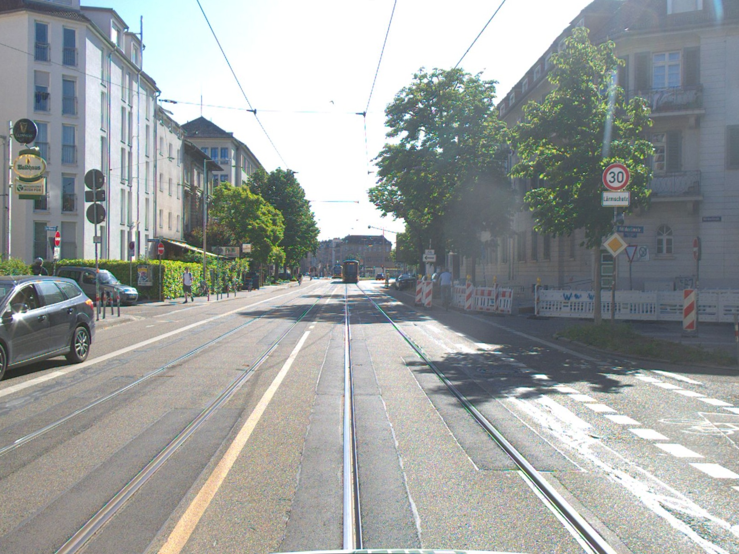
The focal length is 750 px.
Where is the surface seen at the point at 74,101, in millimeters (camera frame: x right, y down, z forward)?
(-17286, -9764, 43550)

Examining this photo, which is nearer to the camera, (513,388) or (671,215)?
(513,388)

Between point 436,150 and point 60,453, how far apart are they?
116 ft

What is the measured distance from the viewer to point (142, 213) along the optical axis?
2204 inches

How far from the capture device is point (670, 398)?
961cm

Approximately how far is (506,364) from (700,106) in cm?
2189

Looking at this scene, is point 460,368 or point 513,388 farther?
point 460,368

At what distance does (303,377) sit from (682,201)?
969 inches

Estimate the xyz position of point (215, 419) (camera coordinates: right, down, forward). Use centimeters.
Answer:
(-164, 144, 793)

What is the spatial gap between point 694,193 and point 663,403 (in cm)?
2330

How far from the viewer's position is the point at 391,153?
42397 millimetres

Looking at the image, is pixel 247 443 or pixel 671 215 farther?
pixel 671 215

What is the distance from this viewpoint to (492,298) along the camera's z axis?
3179cm

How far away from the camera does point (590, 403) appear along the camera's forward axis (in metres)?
9.01

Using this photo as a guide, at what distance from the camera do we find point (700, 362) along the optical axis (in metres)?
13.9

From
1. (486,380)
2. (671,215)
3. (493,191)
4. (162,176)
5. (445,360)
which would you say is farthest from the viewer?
(162,176)

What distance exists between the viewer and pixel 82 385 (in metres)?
10.4

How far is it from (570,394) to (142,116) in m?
51.9

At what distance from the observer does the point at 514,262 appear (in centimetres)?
4603

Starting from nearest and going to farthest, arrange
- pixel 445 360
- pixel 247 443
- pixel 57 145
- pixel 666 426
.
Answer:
pixel 247 443, pixel 666 426, pixel 445 360, pixel 57 145

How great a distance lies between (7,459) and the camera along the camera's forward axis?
6.29 metres

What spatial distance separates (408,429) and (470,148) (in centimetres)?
3080

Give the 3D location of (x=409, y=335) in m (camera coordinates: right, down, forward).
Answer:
(1.00, 1.40, 18.70)
